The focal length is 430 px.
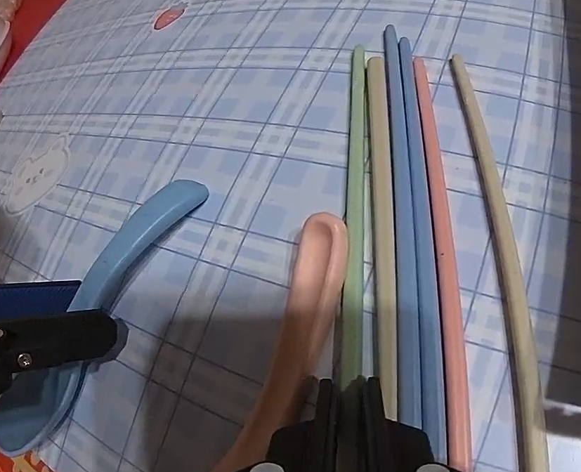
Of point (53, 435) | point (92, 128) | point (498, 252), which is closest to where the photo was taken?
point (498, 252)

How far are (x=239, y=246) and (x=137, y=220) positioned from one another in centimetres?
4.4

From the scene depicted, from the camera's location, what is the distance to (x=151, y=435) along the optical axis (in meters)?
0.144

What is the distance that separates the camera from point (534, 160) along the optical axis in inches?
5.43

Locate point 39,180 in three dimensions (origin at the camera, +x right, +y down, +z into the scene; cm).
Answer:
(-16.1, -3.8, 24.3)

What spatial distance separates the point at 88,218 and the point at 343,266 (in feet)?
0.456

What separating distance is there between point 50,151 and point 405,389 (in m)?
0.257

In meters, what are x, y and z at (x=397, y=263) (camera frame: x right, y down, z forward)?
(0.034, 0.009, 0.136)

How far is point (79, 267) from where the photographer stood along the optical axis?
0.635ft

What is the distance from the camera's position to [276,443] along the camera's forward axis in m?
0.086

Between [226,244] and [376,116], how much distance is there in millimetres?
77

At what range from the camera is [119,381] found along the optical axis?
0.159 meters

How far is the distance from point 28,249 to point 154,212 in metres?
0.110

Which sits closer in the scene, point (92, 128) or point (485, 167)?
point (485, 167)

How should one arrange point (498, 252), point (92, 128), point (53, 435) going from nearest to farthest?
1. point (498, 252)
2. point (53, 435)
3. point (92, 128)

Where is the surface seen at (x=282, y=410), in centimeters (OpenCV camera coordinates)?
(-0.3, 5.4, 12.7)

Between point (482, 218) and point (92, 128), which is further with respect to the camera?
point (92, 128)

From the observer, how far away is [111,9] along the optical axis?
326 millimetres

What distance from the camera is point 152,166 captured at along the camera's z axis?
0.203 metres

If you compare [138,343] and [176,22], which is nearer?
[138,343]

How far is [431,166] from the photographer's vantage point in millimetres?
148

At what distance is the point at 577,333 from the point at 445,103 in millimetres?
102

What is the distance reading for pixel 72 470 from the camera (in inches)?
5.90
